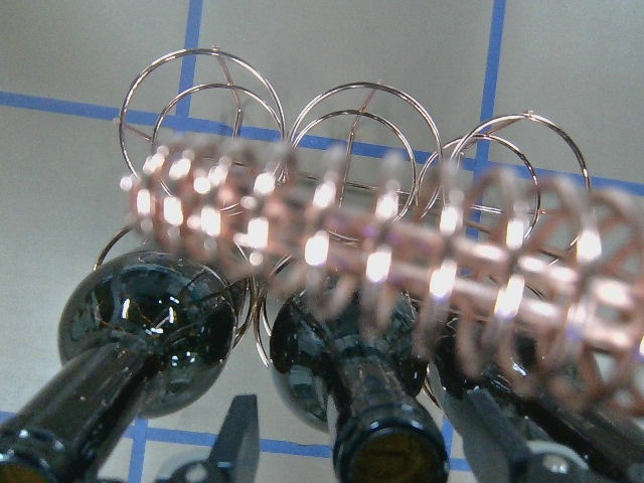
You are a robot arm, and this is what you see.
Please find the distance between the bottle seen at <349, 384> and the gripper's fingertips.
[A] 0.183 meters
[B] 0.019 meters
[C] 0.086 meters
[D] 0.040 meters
[B] 0.019 meters

